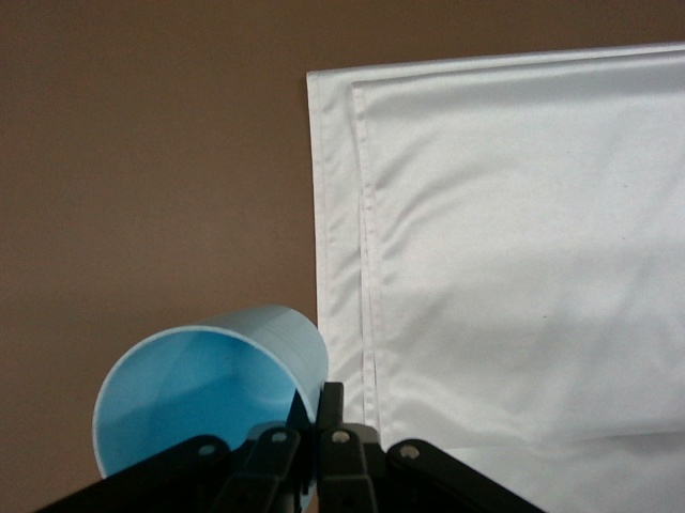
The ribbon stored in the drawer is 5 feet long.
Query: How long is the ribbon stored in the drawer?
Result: The ribbon is 5 feet long.
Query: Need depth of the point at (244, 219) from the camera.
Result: 40.6 centimetres
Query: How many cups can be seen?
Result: There is one cup.
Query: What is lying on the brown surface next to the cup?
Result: A folded white cloth is lying next to the cup.
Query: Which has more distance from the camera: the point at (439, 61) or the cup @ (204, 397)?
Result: the point at (439, 61)
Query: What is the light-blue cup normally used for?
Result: It is normally used for holding drinks.
